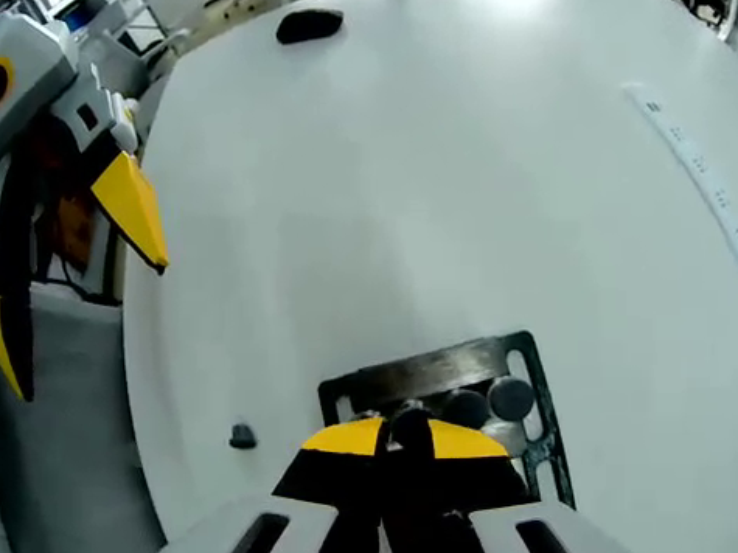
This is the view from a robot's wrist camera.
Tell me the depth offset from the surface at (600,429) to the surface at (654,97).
7.4 cm
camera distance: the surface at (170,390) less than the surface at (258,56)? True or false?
true
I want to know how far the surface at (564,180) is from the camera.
21.5 cm
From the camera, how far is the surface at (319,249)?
23.4 cm
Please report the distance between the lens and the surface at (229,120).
31.6 cm
